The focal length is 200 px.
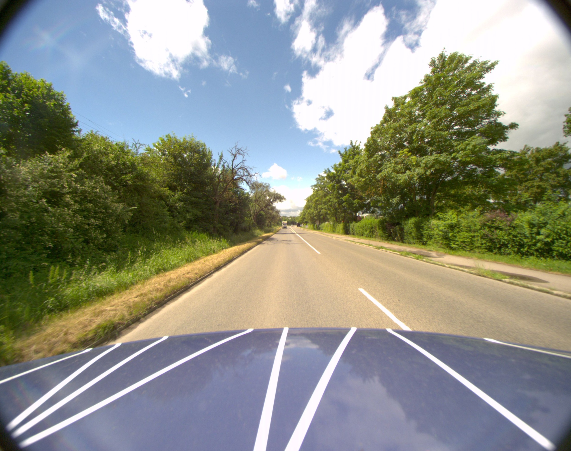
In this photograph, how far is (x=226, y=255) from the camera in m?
10.8

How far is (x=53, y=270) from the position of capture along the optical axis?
535 centimetres

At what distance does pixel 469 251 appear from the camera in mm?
10637

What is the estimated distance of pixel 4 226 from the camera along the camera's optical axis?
16.4ft

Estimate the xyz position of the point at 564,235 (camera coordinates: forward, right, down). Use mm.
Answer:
(6955, 9648, 260)

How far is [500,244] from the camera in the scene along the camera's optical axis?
8.98m

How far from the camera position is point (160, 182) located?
13847 millimetres

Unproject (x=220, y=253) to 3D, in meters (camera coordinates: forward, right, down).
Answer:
(12.11, -4.02, 1.56)

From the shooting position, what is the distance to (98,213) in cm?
755

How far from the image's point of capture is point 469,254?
10.6 m

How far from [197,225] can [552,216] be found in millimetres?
19458

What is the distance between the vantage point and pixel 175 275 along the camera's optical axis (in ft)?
22.2

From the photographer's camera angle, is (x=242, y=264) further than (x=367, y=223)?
No

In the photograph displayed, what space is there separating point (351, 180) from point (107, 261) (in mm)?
17345

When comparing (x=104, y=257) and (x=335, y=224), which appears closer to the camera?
(x=104, y=257)

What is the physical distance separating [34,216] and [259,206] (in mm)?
34312

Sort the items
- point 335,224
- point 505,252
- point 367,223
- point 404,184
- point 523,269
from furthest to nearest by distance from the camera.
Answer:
point 335,224, point 367,223, point 404,184, point 505,252, point 523,269

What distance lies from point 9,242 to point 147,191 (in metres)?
6.42

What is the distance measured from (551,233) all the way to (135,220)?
18335mm

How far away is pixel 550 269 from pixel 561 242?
60.0 inches

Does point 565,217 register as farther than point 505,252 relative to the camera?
No

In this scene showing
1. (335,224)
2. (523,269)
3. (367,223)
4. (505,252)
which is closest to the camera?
(523,269)

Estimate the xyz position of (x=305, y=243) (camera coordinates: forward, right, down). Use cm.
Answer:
(1745, 166, 140)
